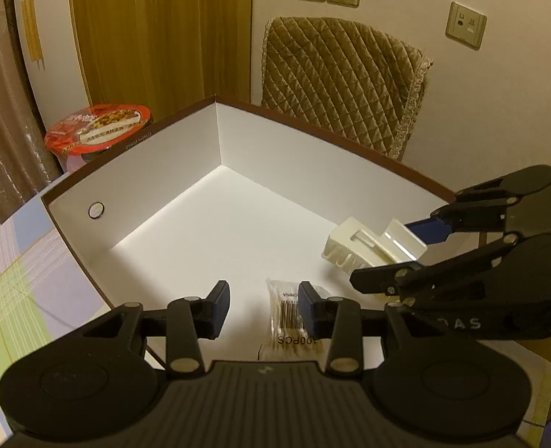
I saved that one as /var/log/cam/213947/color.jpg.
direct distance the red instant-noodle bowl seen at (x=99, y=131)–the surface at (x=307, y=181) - 28.9 cm.
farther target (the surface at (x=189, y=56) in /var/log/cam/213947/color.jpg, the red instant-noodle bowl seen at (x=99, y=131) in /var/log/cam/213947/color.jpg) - The surface at (x=189, y=56) in /var/log/cam/213947/color.jpg.
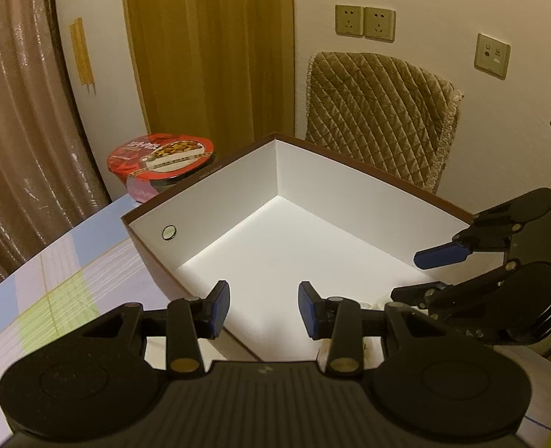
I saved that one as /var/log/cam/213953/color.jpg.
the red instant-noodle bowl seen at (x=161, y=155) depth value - 39.4 cm.
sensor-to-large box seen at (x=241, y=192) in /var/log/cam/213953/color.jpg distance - 38.1 cm.
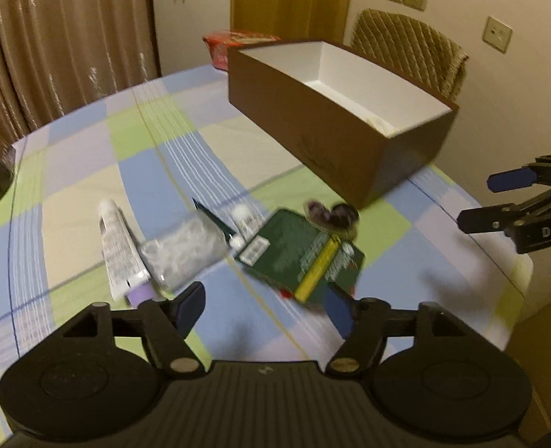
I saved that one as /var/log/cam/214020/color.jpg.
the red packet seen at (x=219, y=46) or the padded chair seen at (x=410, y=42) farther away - The padded chair.
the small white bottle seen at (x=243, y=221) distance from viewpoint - 29.4 cm.
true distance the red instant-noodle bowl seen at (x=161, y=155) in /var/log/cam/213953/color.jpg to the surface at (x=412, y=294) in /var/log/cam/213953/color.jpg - 38.7 cm.
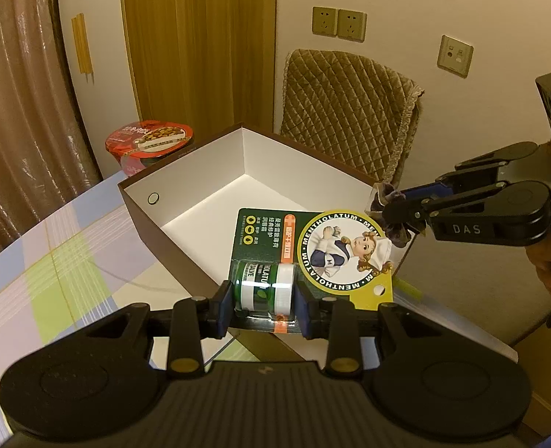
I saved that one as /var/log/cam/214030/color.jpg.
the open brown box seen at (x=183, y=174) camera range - 41.5 cm.
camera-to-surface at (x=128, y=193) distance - 34.9 cm.
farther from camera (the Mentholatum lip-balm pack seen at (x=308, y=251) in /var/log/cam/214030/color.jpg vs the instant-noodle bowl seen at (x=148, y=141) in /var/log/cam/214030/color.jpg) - The instant-noodle bowl.
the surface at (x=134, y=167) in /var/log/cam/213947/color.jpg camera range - 26.7 cm.
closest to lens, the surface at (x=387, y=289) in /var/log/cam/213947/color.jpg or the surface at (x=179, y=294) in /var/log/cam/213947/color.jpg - The surface at (x=387, y=289) in /var/log/cam/213947/color.jpg.
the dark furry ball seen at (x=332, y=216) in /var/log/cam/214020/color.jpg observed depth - 28.5 cm.
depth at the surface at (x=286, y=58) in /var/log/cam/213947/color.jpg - 60.1 cm.
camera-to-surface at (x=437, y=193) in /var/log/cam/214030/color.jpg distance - 20.2 cm.
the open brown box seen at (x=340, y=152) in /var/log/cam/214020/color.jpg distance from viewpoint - 31.9 cm.
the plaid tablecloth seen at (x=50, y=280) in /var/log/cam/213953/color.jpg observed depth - 32.1 cm.
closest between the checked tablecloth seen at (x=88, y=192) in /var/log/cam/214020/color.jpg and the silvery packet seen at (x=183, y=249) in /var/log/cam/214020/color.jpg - The silvery packet.
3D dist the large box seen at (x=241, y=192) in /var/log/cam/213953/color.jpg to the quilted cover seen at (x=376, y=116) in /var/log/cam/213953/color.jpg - 44.9 cm.
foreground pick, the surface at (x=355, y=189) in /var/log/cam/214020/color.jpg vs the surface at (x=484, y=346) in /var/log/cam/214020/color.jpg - The surface at (x=484, y=346) in /var/log/cam/214020/color.jpg.
